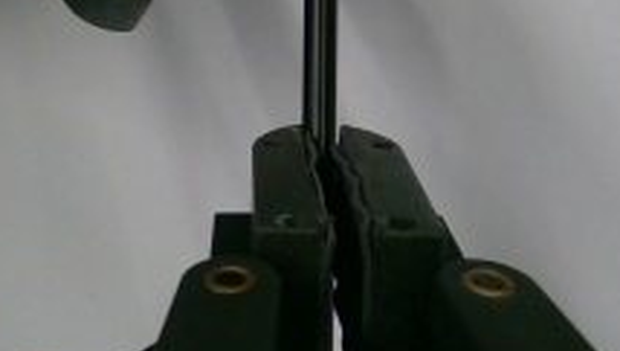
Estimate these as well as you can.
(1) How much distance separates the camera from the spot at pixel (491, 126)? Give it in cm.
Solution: Depth: 20.4 cm.
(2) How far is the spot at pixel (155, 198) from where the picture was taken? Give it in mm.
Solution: Somewhere near 206 mm.
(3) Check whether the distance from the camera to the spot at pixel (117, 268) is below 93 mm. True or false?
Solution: false
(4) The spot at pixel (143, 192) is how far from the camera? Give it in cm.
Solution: 20.7 cm from the camera.
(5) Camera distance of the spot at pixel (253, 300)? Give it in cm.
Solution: The spot at pixel (253, 300) sits about 6.8 cm away.
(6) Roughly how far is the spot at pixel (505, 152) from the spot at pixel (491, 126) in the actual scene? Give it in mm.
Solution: I'd say 10 mm.
